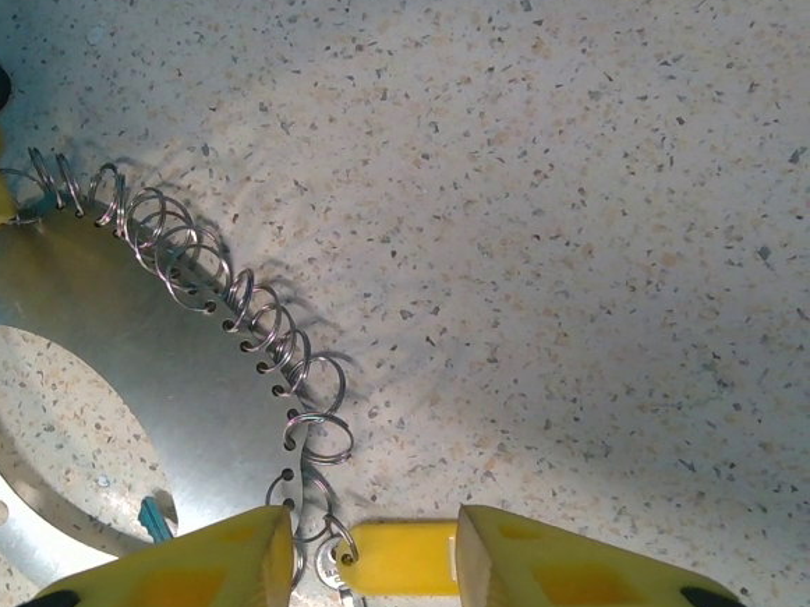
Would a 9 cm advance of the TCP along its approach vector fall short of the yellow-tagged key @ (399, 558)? No.
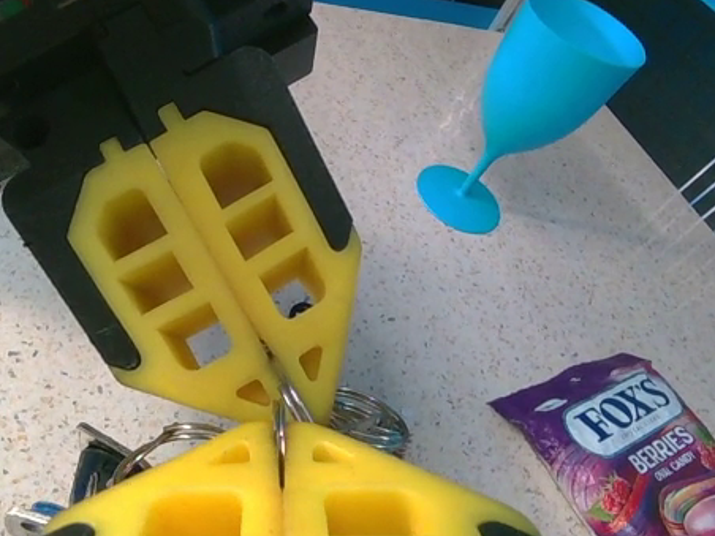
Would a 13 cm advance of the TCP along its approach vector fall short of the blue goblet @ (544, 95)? Yes.
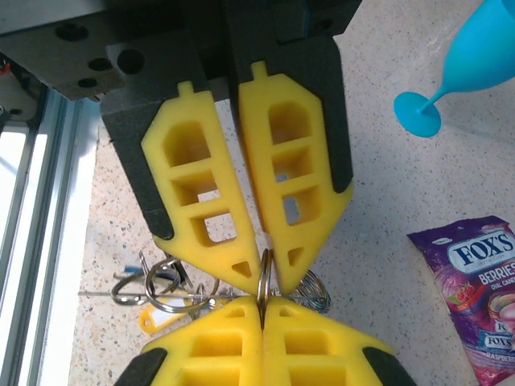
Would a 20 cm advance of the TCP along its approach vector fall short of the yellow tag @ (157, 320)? No.
